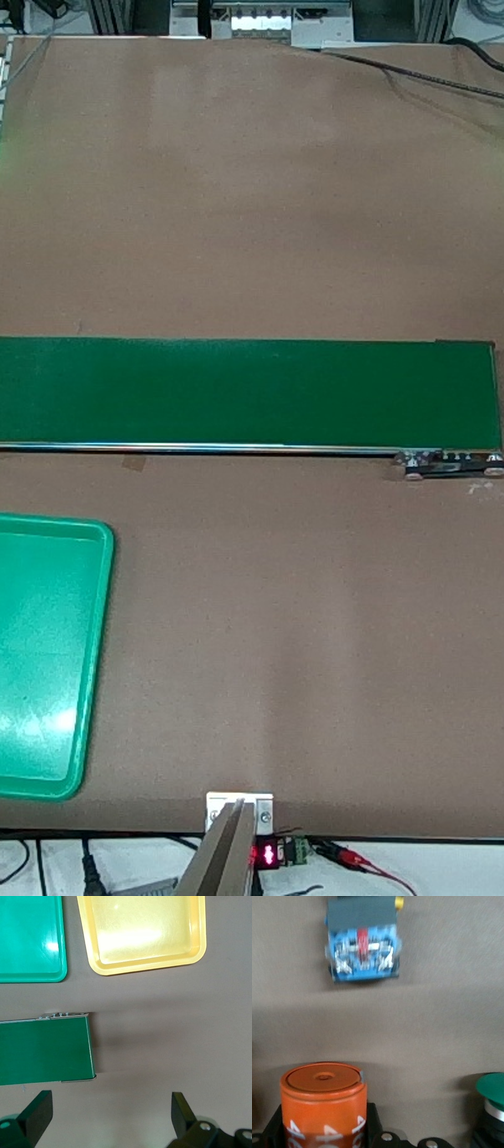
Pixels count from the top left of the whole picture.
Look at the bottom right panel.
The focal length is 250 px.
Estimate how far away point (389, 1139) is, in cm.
11.4
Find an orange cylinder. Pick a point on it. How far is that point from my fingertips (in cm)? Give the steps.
Where the fingertips would meet: pixel (327, 1117), depth ≈ 16.4 cm
Orange cylinder: pixel (322, 1117), depth ≈ 11.4 cm
Ahead = object depth − fingertip depth = 11.4 − 16.4 = -5.0 cm
Right of the fingertips ≈ 0.1 cm
Down from the fingertips ≈ -1.9 cm
Total distance = √(ahead² + right² + down²) = √((-5.0)² + 0.1² + (-1.9)²) = 5.3 cm
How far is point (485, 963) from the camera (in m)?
0.143
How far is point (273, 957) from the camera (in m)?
0.146
